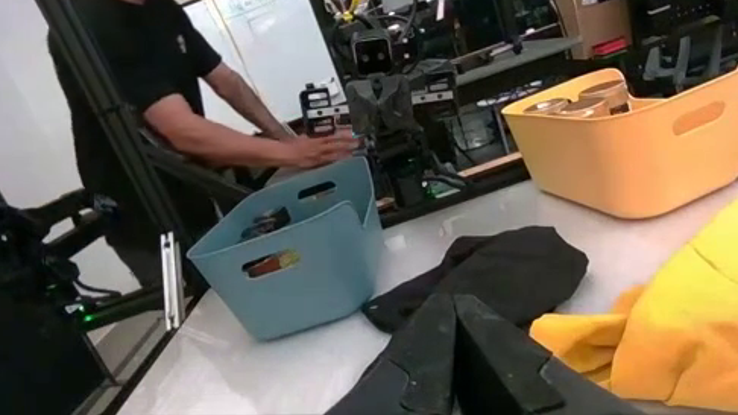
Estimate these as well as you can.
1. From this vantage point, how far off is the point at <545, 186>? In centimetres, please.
63.7 cm.
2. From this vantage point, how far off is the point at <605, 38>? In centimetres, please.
222.2 cm.
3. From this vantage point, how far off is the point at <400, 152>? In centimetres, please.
73.5 cm.
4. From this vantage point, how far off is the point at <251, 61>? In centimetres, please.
337.5 cm.
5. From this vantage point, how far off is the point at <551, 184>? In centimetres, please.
61.6 cm.
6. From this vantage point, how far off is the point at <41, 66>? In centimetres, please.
280.1 cm.
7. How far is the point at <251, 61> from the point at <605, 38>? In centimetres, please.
219.8 cm.
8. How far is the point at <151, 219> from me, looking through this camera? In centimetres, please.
84.1 cm.
